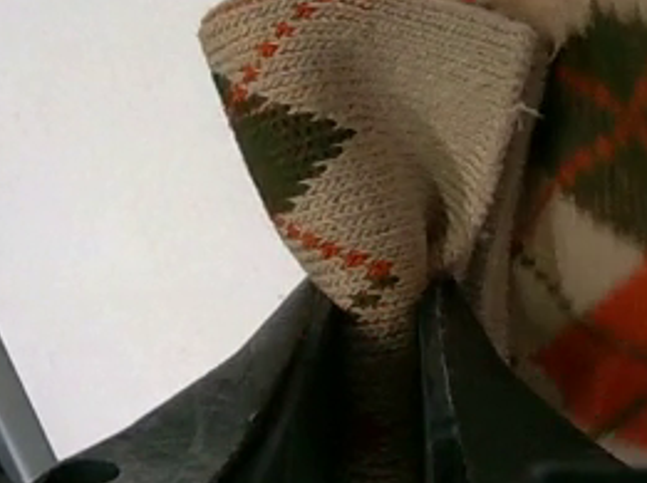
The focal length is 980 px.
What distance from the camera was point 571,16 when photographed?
12.9 cm

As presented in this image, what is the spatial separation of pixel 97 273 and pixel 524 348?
0.124 meters

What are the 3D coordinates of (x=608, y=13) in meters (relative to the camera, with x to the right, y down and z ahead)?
(0.038, -0.030, 0.125)

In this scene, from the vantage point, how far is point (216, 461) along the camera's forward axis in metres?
0.082

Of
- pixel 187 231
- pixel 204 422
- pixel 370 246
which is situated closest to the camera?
pixel 204 422

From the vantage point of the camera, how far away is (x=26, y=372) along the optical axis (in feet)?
0.902

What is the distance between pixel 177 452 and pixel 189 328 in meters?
0.140

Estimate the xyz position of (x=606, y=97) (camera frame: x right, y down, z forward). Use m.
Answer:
(0.038, -0.019, 0.127)

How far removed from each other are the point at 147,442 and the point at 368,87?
6.0 cm

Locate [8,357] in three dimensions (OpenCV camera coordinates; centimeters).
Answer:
(-8.6, 3.2, 27.9)

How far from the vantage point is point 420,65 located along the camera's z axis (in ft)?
0.417

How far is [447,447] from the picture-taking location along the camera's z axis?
0.084 m

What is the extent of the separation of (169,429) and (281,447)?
11mm

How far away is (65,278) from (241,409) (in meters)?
0.162

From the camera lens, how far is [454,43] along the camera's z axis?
126 mm

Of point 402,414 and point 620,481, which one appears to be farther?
point 402,414

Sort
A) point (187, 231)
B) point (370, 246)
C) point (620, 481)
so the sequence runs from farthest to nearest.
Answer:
1. point (187, 231)
2. point (370, 246)
3. point (620, 481)

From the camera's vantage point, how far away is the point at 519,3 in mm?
135

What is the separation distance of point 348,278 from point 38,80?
126mm

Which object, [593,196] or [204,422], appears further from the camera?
[593,196]

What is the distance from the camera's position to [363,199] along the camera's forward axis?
12.6 cm

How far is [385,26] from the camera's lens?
126 millimetres

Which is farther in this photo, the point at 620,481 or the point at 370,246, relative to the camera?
the point at 370,246
